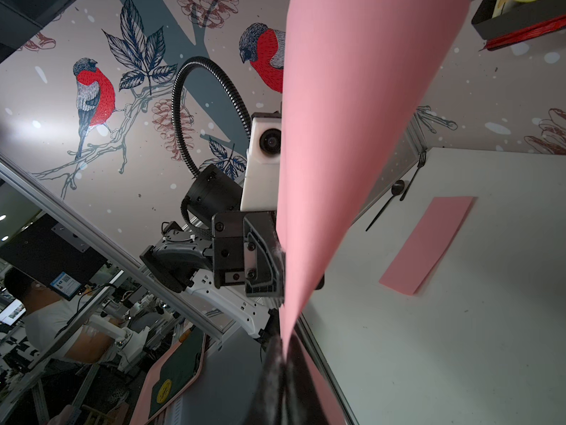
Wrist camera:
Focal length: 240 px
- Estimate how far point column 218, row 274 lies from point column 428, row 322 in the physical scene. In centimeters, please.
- 46.8 cm.
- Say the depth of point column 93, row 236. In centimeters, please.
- 68.3 cm.
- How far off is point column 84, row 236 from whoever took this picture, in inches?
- 26.6 in.
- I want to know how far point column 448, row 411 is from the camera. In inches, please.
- 15.4 in.
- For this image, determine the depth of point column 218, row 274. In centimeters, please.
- 23.2 cm.
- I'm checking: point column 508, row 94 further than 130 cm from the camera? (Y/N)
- N.
